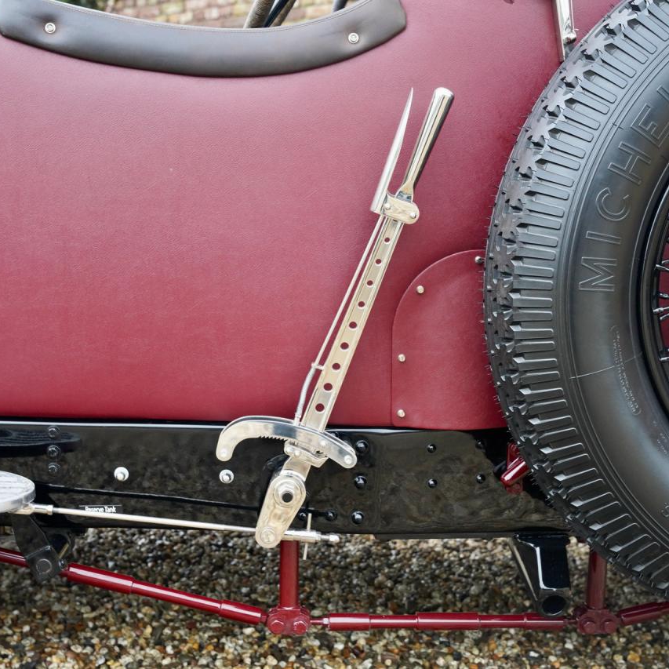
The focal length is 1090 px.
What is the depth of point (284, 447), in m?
1.235
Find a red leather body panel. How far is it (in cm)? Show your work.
Position in the image: (442, 350)
Opposite edges: (442, 258), (446, 429)
Apparent size = √((446 - 442)² + (429 - 258)²) = 171 px
Actual size ≈ 19.5 cm
Depth = focal length · actual size / apparent size = 1090 · 19.5 / 171 = 124.3 cm
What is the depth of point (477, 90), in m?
1.230
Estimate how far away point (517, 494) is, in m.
1.277
